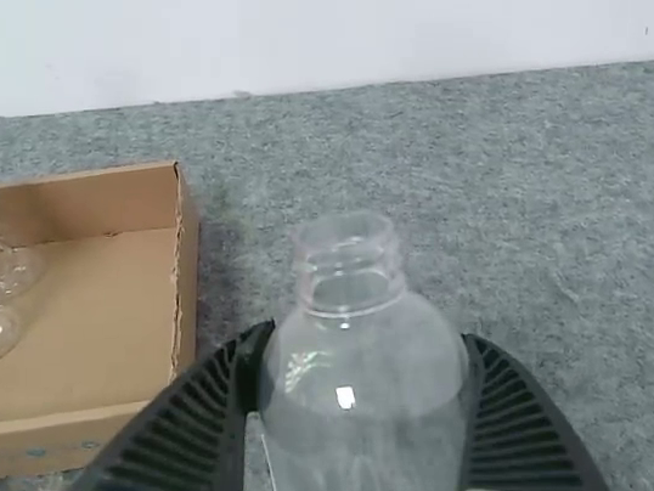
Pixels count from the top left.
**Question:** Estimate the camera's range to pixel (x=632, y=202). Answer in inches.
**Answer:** 14.5

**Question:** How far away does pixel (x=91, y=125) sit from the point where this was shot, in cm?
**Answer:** 45.6

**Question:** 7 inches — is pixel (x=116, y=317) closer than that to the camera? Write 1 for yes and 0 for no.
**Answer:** 0

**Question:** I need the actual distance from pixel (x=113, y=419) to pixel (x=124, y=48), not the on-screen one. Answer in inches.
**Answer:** 12.2

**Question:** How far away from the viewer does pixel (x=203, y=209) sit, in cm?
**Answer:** 38.4

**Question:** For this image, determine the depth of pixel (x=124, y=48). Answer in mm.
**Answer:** 434

